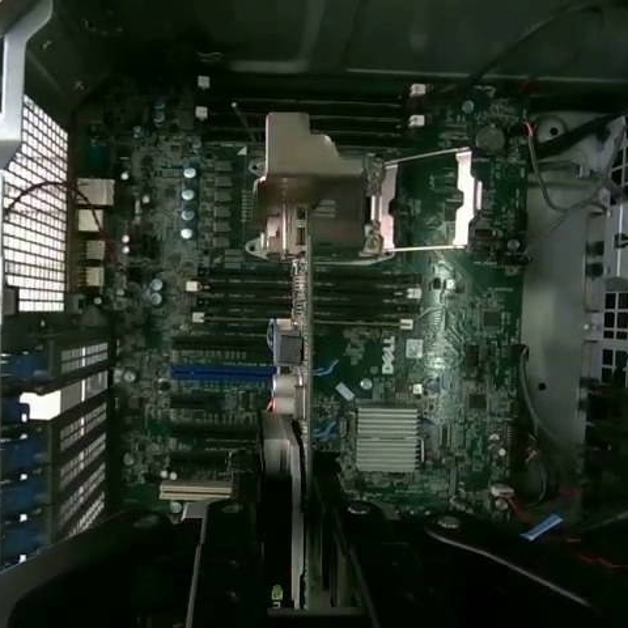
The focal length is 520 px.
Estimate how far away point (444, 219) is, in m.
0.356
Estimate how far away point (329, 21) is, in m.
0.292
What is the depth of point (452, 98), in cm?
35.2
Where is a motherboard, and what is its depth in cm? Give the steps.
Position in the image: (411, 356)
Opposite edges: (90, 295), (521, 297)
Apparent span = √((521 − 90)² + (297 − 295)²) = 431 px
True span ≈ 29.8 cm
Depth = focal length × true span ÷ apparent span = 520 × 29.8 ÷ 431 = 36.0 cm
